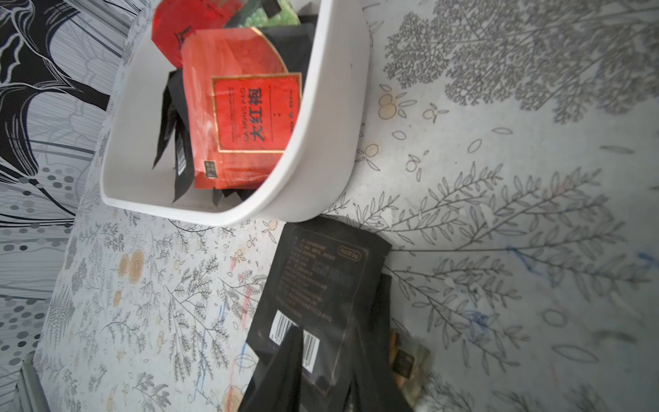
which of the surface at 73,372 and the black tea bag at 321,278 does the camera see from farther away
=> the surface at 73,372
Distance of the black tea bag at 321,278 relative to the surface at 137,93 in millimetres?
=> 253mm
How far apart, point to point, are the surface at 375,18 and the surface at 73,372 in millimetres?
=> 550mm
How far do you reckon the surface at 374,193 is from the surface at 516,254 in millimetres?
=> 69mm
